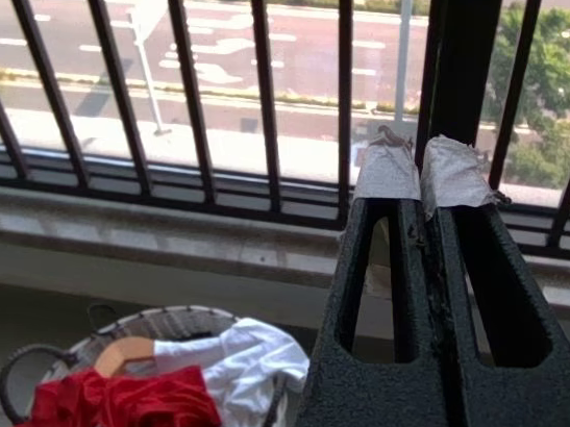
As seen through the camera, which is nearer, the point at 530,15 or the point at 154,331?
the point at 530,15

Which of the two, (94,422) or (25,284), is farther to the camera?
(25,284)

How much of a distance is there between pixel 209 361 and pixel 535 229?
602 millimetres

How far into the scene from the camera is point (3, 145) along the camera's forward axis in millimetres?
1381

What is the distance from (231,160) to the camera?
1266 mm

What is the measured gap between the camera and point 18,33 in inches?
44.78

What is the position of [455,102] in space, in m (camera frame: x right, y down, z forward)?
(0.269, -0.173, 1.031)

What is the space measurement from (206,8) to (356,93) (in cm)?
26.5

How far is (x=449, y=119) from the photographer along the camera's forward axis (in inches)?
41.68

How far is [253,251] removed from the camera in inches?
49.84

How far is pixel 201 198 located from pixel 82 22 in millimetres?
374

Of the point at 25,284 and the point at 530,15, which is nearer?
the point at 530,15

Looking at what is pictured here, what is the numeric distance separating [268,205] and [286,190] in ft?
0.15

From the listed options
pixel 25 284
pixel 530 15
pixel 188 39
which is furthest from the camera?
pixel 25 284

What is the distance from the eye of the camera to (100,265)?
1.36m

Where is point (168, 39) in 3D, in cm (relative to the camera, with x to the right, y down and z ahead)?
(-17.9, -27.3, 107.0)

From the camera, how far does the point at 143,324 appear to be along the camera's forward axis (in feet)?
3.70

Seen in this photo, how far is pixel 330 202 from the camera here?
126.0 cm

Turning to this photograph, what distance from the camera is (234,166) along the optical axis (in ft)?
4.18

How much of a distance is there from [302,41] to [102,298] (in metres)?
0.75

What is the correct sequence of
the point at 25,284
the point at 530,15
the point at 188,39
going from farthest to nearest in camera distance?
1. the point at 25,284
2. the point at 188,39
3. the point at 530,15

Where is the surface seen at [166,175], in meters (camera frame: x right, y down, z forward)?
(-0.221, -0.073, 1.317)

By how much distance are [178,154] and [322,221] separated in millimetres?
295
